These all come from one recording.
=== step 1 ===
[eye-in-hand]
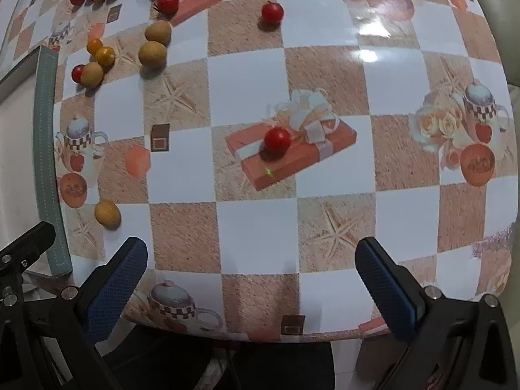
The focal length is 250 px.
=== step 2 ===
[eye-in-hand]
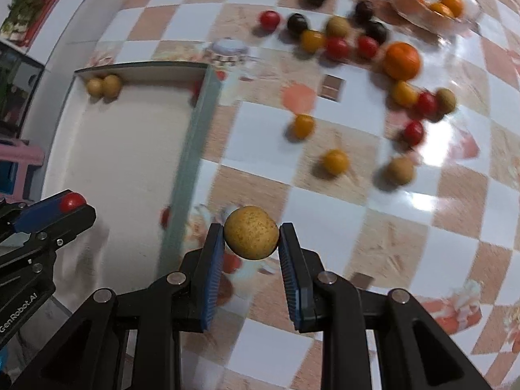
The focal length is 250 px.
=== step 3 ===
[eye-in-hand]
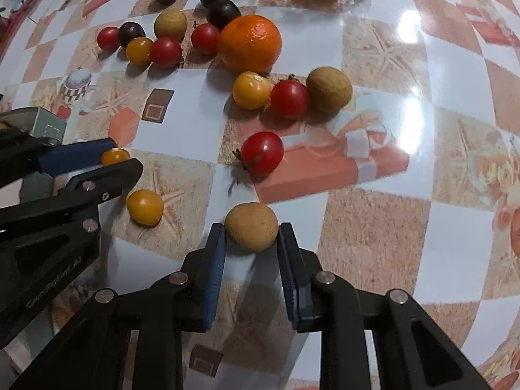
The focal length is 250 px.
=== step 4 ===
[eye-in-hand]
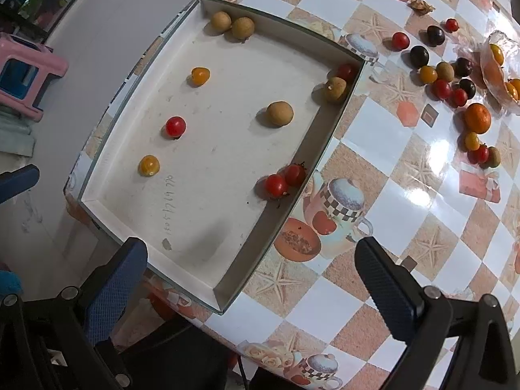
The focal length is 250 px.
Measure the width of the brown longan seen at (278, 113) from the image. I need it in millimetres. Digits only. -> 24
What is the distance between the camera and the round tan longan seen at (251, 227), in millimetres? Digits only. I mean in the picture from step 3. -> 112
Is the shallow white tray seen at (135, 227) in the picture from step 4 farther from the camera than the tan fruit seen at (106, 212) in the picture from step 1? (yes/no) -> yes
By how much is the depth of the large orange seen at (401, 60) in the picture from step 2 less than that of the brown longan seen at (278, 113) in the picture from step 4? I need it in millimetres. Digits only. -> 60
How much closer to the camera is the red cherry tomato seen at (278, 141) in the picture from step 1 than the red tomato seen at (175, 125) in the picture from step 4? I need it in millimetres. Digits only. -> 64
